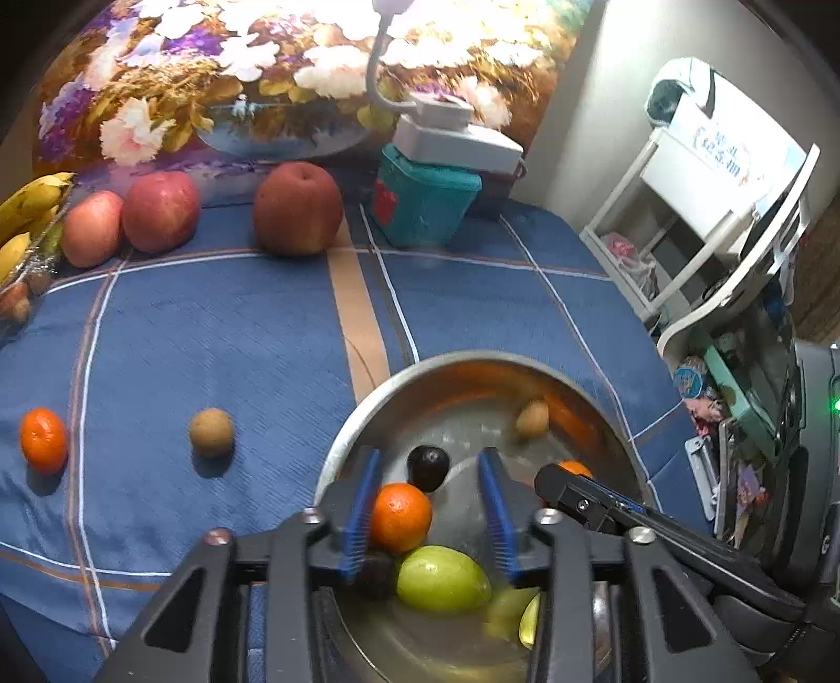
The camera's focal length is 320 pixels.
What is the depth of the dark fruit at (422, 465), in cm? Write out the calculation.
Actual span: about 2.2 cm
Endpoints: (408, 458), (445, 476)
Span in pixels = sqrt((445 - 408)^2 + (476 - 458)^2) = 41 px
Distance = focal length * actual span / span in pixels = 320 * 2.2 / 41 = 17.2 cm
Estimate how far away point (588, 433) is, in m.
0.220
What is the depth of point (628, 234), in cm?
61.2
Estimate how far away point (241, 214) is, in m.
0.245
